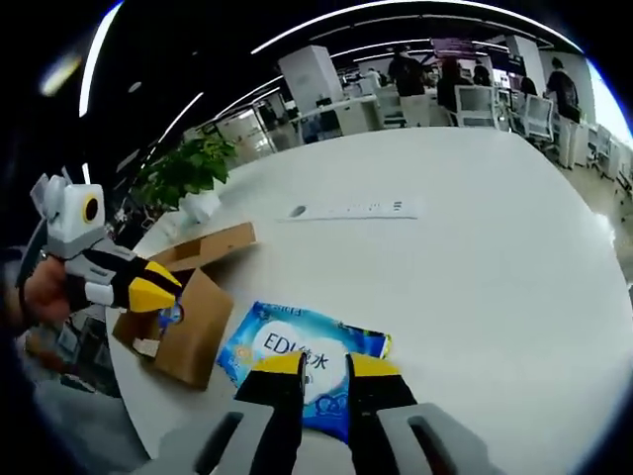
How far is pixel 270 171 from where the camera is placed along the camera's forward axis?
0.794m

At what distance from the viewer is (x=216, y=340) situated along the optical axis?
0.259m

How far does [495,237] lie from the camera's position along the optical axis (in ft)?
0.749

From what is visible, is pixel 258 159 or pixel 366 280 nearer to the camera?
pixel 366 280

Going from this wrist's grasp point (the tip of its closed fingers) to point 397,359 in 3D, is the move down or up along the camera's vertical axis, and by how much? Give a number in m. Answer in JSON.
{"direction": "down", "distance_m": 0.048}

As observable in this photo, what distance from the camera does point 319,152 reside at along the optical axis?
75.5 centimetres

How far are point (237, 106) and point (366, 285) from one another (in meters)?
6.949

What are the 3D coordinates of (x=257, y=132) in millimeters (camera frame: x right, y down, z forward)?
(-1937, -3543, 5062)

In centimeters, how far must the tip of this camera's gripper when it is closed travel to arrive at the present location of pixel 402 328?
10.5

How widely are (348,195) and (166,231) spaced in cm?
72.9

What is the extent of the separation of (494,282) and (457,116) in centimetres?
231.6

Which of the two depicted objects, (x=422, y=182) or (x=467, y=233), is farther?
(x=422, y=182)

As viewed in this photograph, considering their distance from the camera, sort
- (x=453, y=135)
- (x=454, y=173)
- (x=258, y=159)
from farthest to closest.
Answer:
(x=258, y=159)
(x=453, y=135)
(x=454, y=173)

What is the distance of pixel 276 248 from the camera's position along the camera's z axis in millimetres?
382

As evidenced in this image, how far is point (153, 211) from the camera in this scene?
402.9 centimetres

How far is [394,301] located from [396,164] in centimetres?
38.5

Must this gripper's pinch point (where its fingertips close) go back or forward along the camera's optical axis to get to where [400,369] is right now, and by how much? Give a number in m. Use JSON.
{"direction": "forward", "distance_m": 0.044}

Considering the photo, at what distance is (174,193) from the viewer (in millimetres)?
498

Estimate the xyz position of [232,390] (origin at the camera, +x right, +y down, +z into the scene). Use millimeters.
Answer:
(-116, 170, 206)

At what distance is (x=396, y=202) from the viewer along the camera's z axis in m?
0.359

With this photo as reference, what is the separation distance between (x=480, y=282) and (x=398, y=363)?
0.136 metres

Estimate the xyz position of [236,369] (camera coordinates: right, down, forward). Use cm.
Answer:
(-9.4, 12.2, 18.6)

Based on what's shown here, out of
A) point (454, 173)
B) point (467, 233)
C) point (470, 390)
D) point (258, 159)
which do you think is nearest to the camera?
point (470, 390)

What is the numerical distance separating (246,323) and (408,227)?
266 millimetres

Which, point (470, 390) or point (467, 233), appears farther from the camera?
point (467, 233)

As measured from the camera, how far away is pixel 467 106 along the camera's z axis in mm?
1375

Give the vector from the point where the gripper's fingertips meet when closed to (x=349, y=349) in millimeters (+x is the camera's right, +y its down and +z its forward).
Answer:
(11, 30, 48)
